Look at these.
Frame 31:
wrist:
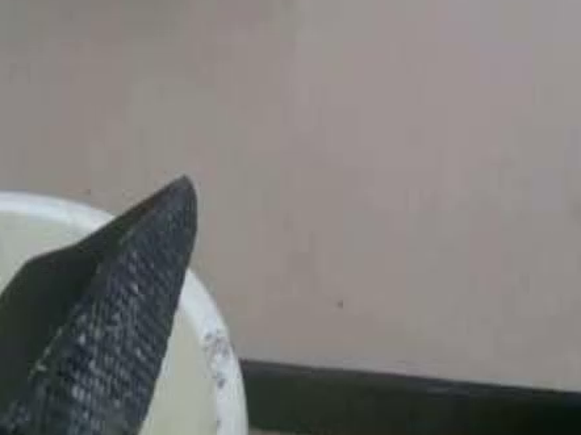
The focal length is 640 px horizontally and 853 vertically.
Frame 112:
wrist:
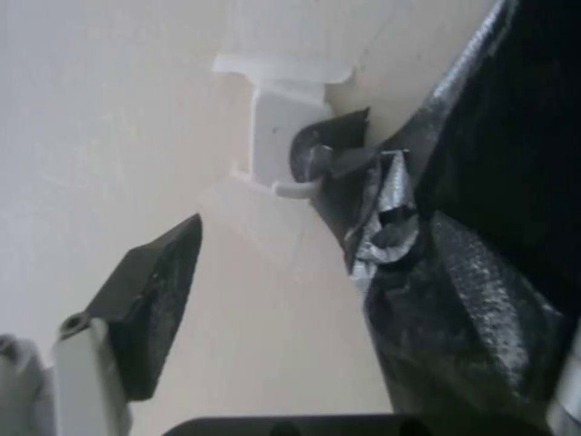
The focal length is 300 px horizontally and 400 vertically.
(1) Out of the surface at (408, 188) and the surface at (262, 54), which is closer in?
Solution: the surface at (408, 188)
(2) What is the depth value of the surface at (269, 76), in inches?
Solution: 6.9 in
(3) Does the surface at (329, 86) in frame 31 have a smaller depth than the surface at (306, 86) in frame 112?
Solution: no
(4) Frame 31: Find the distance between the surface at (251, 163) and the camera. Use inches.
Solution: 19.4 in
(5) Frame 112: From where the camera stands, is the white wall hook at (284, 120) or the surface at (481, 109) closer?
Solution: the surface at (481, 109)
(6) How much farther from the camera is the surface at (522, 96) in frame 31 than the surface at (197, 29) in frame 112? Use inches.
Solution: 9.4 in
